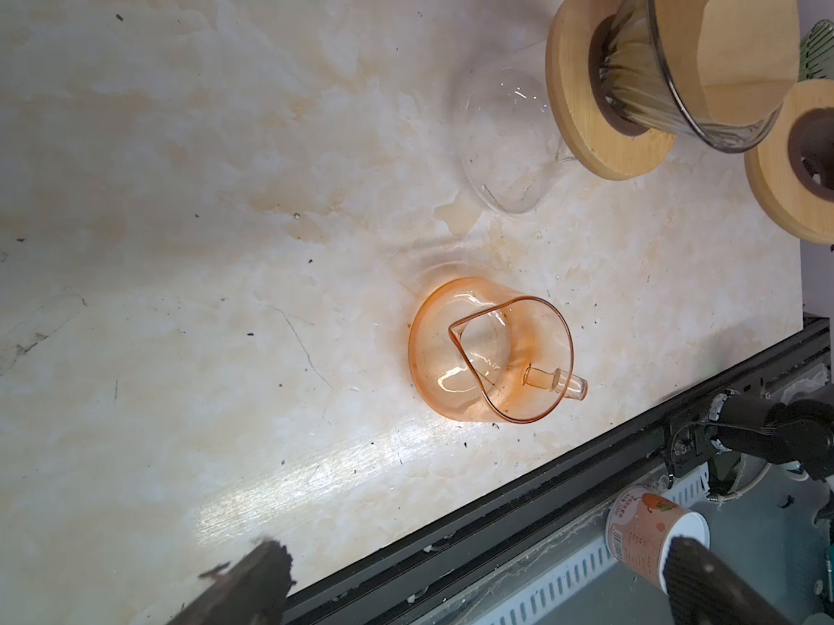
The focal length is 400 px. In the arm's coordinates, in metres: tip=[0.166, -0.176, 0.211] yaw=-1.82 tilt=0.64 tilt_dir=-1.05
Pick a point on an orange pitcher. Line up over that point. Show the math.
Orange pitcher: pixel (489, 338)
Going straight down, the gripper lands at: (328, 411)
Error right in the picture ≈ 0.129 m
Error up in the picture ≈ 0.045 m
Picture right, in the arm's axes = (cos(yaw), sin(yaw)) = (cos(-1.82), sin(-1.82)) = (-0.247, -0.969)
Picture up, in the arm's axes = (-sin(yaw), cos(yaw)) = (0.969, -0.247)
Move = error right × picture right + error up × picture up = 0.129 × (-0.247, -0.969) + 0.045 × (0.969, -0.247) = (0.012, -0.136) m
New position = tip + move = (0.166, -0.176) + (0.012, -0.136) = (0.178, -0.312) m
Distance to move = √(0.012² + (-0.136)²) = 0.137 m
Lined up before the move (within 0.02 m)? 0.137 ≥ 0.02, so no
